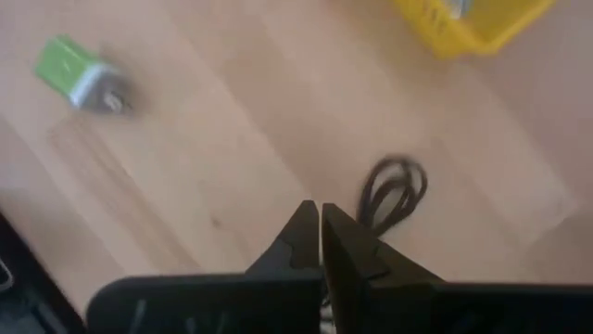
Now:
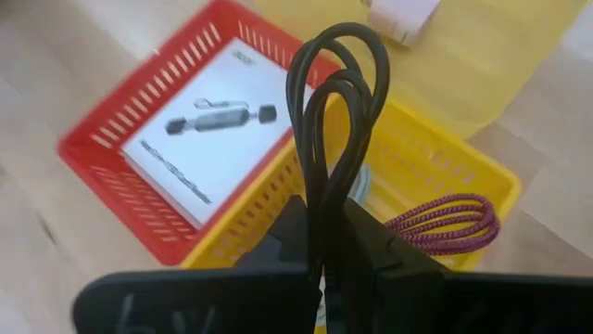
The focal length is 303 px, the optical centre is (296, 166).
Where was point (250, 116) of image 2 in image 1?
out of view
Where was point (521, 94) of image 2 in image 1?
out of view
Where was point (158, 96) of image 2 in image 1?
out of view
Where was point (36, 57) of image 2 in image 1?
out of view
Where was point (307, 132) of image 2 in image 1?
moved
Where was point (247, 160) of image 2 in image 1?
out of view
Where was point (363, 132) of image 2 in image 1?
moved
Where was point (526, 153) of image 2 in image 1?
out of view
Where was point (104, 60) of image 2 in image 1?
out of view
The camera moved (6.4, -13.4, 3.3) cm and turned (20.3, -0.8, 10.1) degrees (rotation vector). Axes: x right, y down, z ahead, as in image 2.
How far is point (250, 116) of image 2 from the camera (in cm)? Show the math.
In image 1: out of view, so can't triangulate
Estimated depth: about 21.2 cm
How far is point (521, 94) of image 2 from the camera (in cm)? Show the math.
In image 1: out of view, so can't triangulate
Estimated depth: about 24.0 cm
